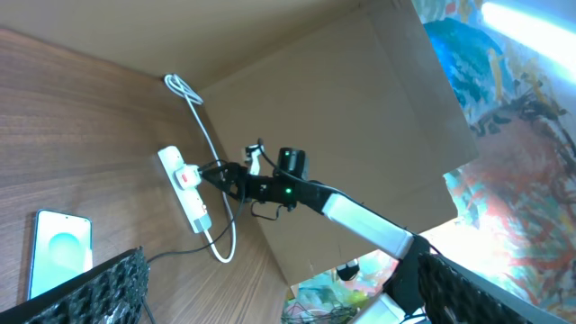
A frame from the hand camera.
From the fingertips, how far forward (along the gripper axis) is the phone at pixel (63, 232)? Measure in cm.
Roughly 21.0 cm.
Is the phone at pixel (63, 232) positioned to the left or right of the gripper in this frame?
I'm going with left.
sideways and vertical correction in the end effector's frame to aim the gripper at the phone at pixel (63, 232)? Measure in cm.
The gripper should go 27.8 cm to the left and 16.2 cm down.
